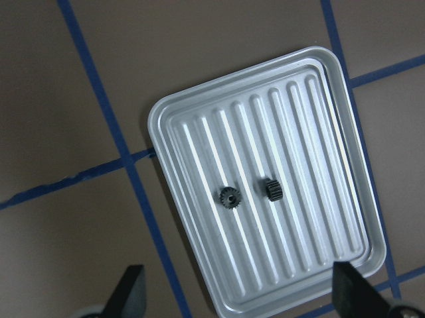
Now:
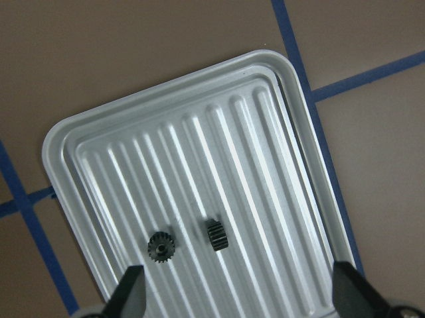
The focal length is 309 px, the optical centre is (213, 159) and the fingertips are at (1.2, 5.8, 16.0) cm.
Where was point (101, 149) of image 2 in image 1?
[188, 121]
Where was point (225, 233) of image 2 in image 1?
[280, 188]
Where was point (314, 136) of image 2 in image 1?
[352, 115]
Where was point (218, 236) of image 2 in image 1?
[276, 189]
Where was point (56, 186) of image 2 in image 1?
[157, 148]
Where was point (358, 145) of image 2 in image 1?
[385, 123]
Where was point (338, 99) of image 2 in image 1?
[370, 86]
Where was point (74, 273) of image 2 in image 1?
[162, 217]
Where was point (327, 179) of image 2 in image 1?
[360, 149]
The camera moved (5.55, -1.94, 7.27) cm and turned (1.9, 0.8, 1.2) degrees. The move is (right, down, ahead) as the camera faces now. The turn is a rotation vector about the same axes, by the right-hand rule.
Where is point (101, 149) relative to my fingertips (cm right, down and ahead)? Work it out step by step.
Same point in image 1: (188, 121)
Lens distortion: small
Corrected for the turn = (188, 121) rotated by (-1.9, -0.8, -1.2) degrees = (183, 132)
Disparity in x = 183 − 101 = 82 px
Pixels from centre = 183 − 213 = -30 px
Depth = (focal length × move right − pixels from centre × move ahead) / disparity = (309 × 5.55 − (-30) × 7.27) / 82 = (1714.95 − (-218.1)) / 82 = 1933.05 / 82 = 23.6 cm
Right of the camera = (x − centre x) × depth / focal length = (101 − 213) × 23.6 / 309 = -8.6 cm
Down from the camera = (y − centre y) × depth / focal length = (149 − 159) × 23.6 / 309 = -0.8 cm
From the fingertips = (right, down, depth) − fingertips = (-8.6, -0.8, 23.6) − (1.2, 5.8, 16.0) = (-9.8, -6.6, 7.6) cm
Between the fingers? no
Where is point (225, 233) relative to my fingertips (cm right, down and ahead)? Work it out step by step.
Same point in image 1: (280, 188)
Lens distortion: small
Corrected for the turn = (280, 188) rotated by (-1.9, -0.8, -1.2) degrees = (276, 197)
Disparity in x = 276 − 225 = 51 px
Pixels from centre = 276 − 213 = 63 px
Depth = (focal length × move right − pixels from centre × move ahead) / disparity = (309 × 5.55 − 63 × 7.27) / 51 = (1714.95 − 458.01) / 51 = 1256.94 / 51 = 24.6 cm
Right of the camera = (x − centre x) × depth / focal length = (225 − 213) × 24.6 / 309 = 1.0 cm
Down from the camera = (y − centre y) × depth / focal length = (233 − 159) × 24.6 / 309 = 5.9 cm
From the fingertips = (right, down, depth) − fingertips = (1.0, 5.9, 24.6) − (1.2, 5.8, 16.0) = (-0.2, 0.1, 8.6) cm
Between the fingers? no
